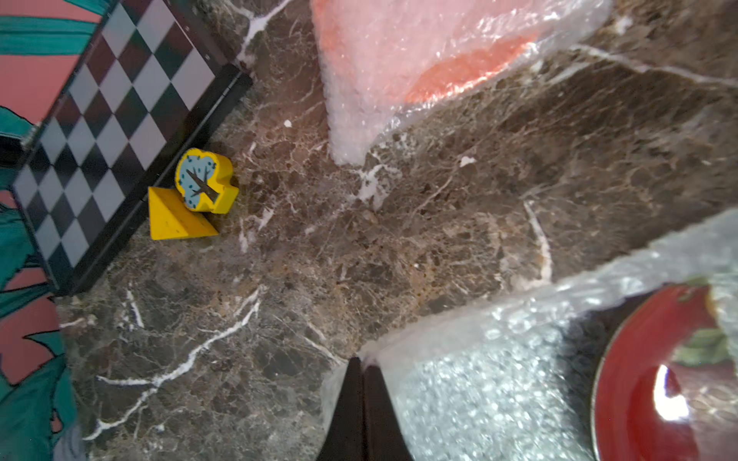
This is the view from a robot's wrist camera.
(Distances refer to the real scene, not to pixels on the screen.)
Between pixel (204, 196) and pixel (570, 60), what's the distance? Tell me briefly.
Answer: 10.6 in or so.
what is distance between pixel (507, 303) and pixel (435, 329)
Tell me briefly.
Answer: Somewhere around 1.8 in.
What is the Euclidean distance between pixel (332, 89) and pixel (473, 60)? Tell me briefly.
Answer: Somewhere around 3.3 in.
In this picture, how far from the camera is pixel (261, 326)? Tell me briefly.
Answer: Maybe 8.4 in.
